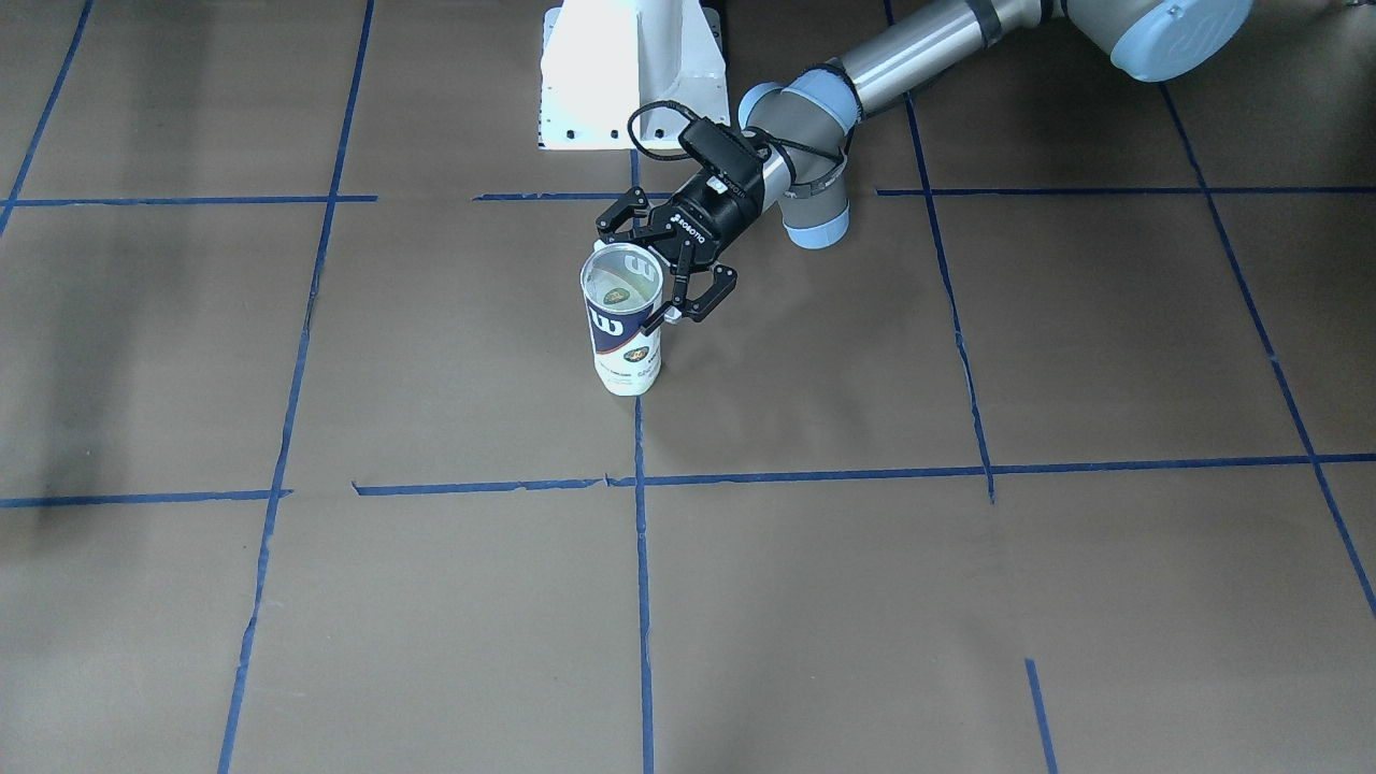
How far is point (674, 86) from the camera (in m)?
1.049
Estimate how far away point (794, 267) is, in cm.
96.0
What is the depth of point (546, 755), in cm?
72.1
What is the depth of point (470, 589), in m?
0.779
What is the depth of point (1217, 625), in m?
0.794
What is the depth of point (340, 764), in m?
0.706
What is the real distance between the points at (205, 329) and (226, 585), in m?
0.313
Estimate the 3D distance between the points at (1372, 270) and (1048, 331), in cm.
48.9
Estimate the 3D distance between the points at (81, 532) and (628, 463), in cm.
57.8
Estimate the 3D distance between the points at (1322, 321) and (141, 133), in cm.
158.4
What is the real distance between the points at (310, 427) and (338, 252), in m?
0.236
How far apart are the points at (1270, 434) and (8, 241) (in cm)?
155.8
